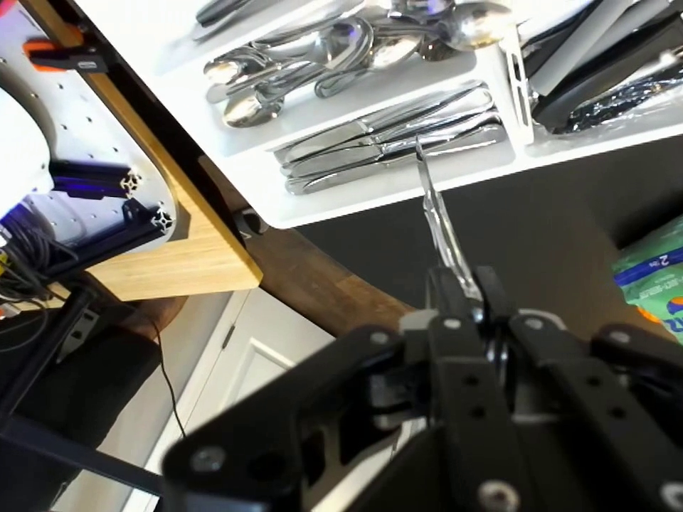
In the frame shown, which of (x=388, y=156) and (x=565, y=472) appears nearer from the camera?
(x=565, y=472)

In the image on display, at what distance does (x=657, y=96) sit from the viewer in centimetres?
36.4

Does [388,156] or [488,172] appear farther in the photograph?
[388,156]

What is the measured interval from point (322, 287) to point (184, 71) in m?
1.66

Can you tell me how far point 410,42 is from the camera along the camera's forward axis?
407 millimetres

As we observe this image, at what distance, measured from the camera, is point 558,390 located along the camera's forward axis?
0.10 metres

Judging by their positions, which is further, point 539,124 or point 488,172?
point 488,172

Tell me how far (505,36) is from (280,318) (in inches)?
74.41

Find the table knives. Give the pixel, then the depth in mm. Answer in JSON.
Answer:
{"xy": [385, 145], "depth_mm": 491}

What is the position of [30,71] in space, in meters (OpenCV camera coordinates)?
(-0.310, -0.185, 0.542)

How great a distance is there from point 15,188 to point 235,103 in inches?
10.37

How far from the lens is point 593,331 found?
63.4cm

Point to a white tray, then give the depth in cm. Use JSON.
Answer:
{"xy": [299, 208], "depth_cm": 56.6}

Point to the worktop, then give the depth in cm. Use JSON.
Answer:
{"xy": [519, 220], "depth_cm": 53.3}

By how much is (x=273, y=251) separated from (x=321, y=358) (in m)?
1.89

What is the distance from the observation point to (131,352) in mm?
1443

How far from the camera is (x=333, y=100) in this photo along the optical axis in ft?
1.53

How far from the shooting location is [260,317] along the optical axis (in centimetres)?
210.5

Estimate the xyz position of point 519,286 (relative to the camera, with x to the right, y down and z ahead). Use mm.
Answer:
(211, 36, 609)

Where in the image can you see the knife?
[443, 231]

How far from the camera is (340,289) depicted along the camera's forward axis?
2.07 metres
